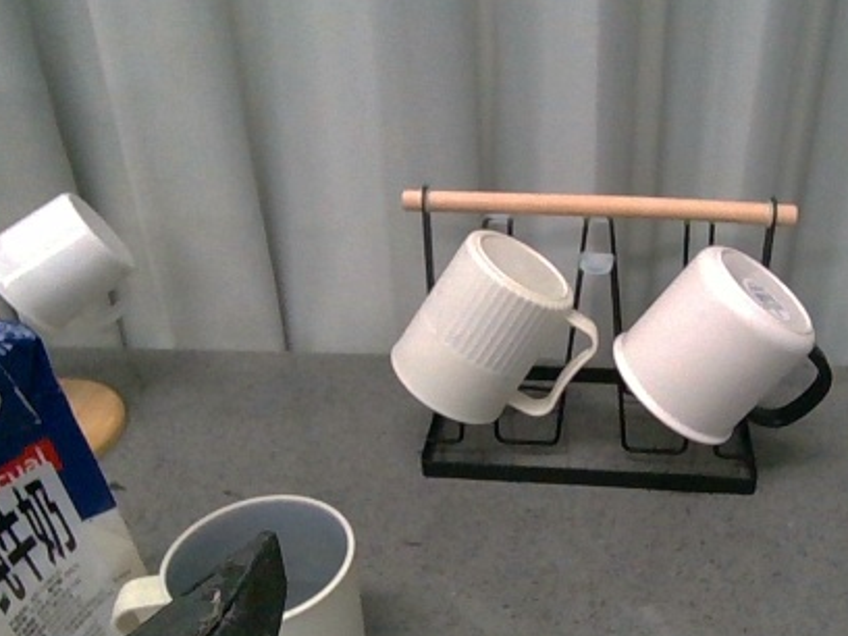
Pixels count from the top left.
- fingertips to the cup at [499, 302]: 38 centimetres.
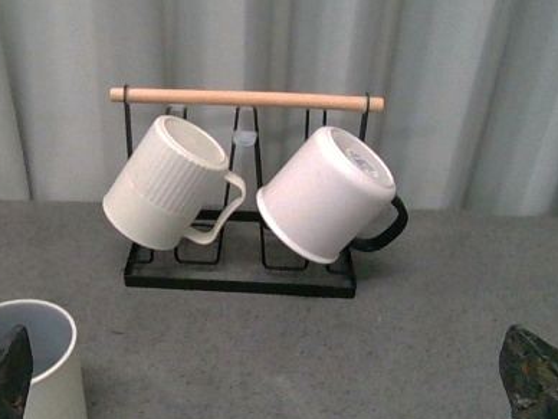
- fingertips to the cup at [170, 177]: 39 centimetres.
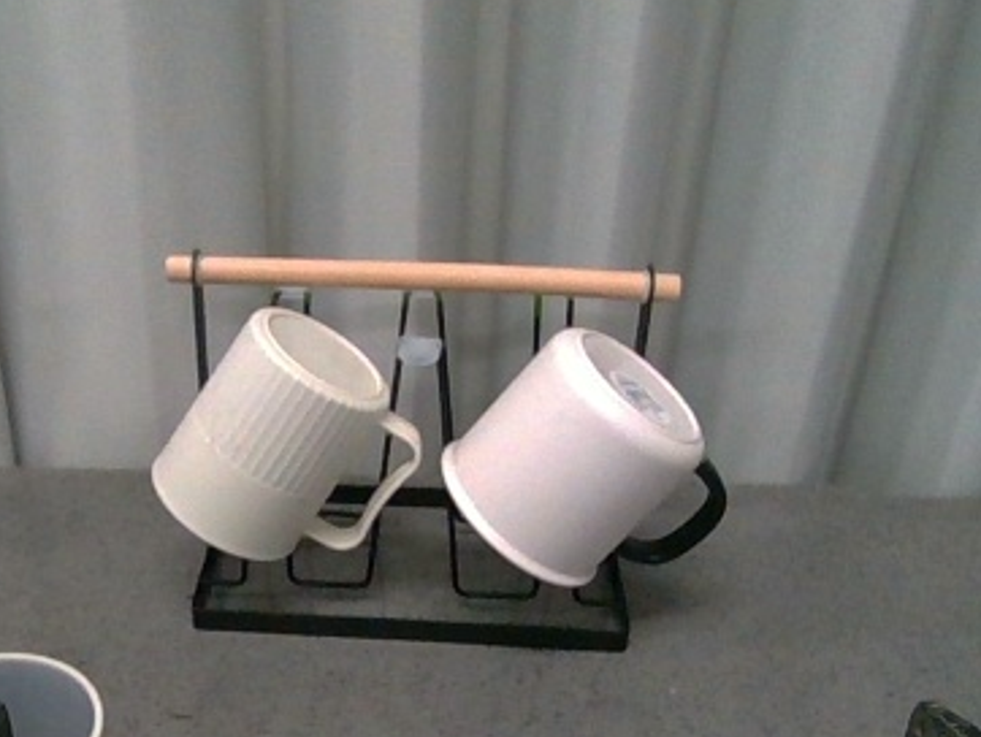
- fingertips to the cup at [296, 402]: 38 centimetres.
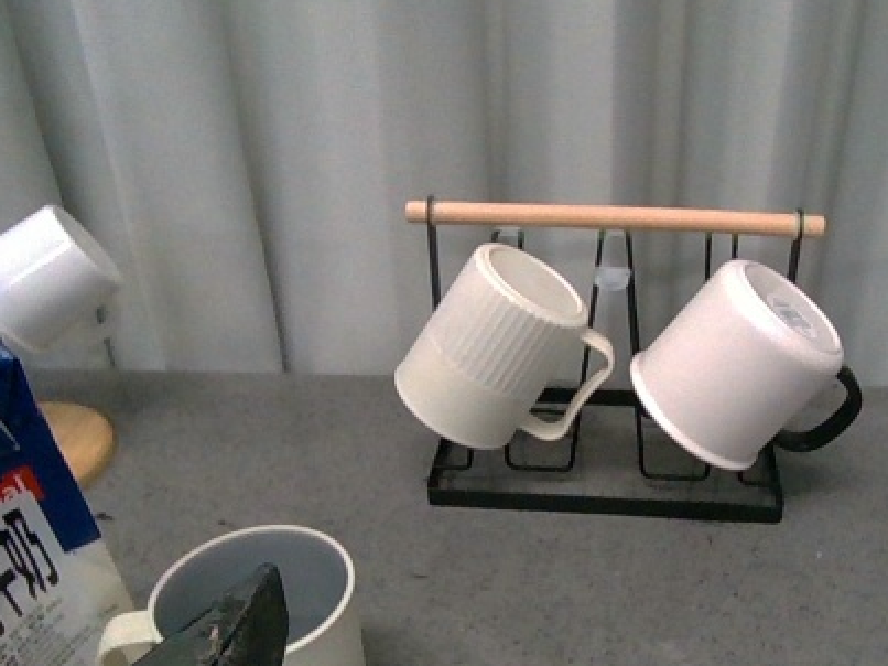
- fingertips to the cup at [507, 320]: 38 centimetres.
